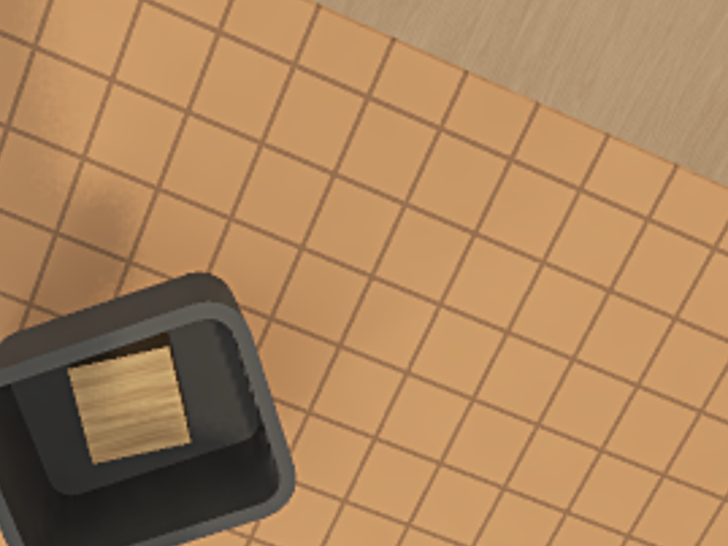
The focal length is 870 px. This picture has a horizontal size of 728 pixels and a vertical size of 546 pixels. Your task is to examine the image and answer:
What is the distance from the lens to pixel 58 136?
0.41 meters

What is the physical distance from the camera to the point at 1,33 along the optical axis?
0.40m

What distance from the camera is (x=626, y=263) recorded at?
1.615 feet

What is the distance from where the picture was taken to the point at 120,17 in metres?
0.41

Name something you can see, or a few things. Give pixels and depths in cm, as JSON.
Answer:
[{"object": "block", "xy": [131, 398], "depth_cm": 39.1}, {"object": "bin", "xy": [139, 493], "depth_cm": 42.0}]

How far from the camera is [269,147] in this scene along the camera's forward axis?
0.44 metres

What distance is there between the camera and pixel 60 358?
345 millimetres
